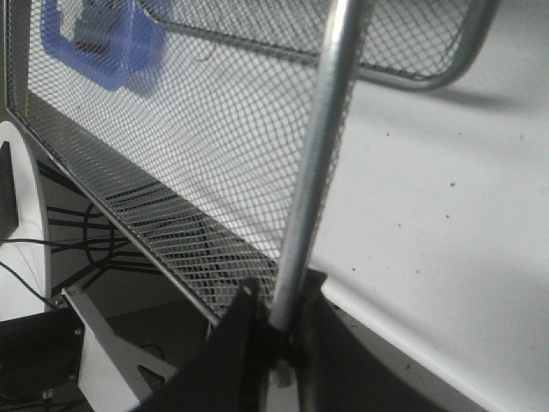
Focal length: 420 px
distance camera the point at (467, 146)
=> The z-distance from the camera to the point at (467, 146) is 0.186 metres.
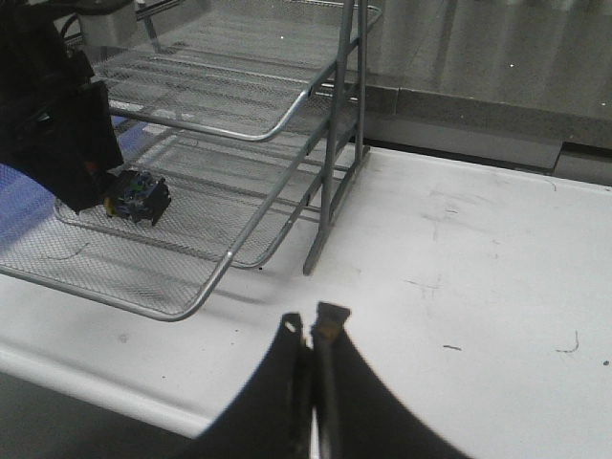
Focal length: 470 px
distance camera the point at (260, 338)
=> The z-distance from the camera to the point at (260, 338) is 0.417 metres.
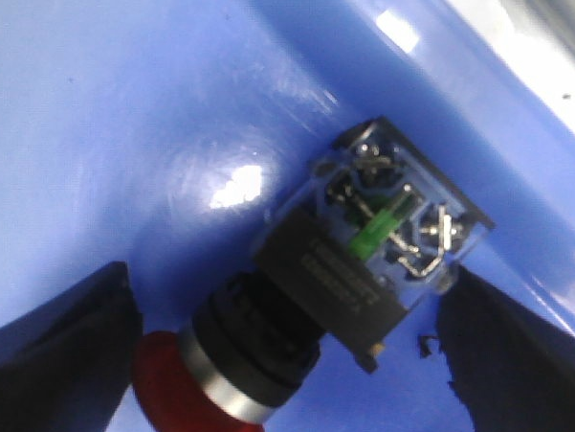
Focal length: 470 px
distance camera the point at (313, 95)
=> The z-distance from the camera to the point at (313, 95) is 0.116 metres.
